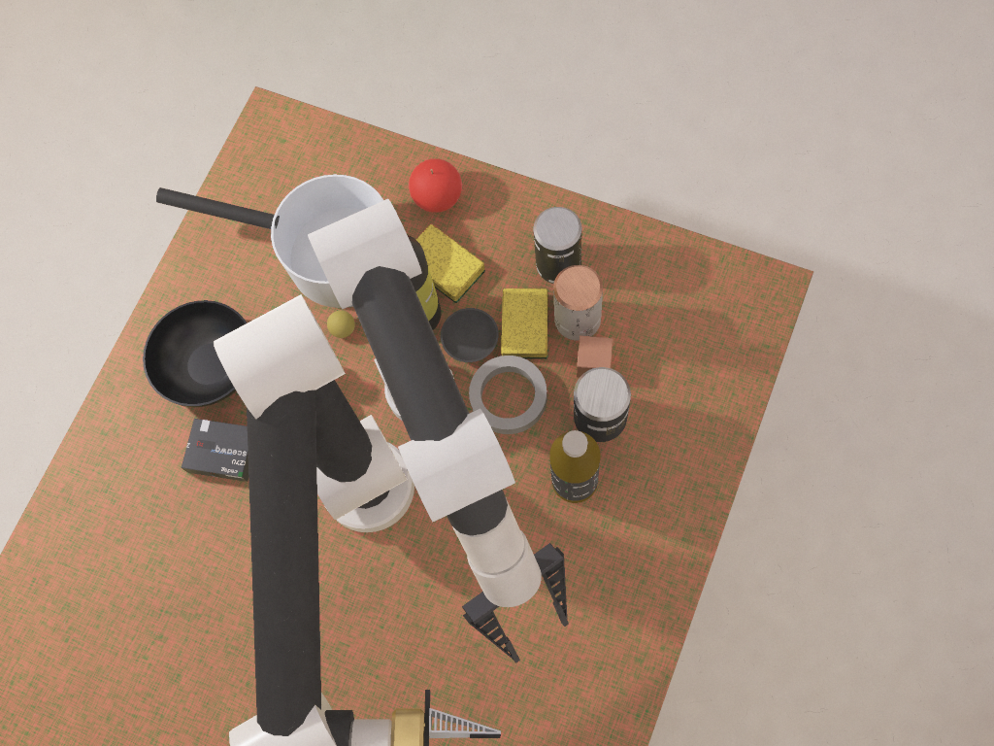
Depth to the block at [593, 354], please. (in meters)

1.50

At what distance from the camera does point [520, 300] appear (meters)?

1.56

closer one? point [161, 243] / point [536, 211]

point [536, 211]

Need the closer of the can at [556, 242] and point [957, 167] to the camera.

can at [556, 242]

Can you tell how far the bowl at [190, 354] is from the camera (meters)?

1.59

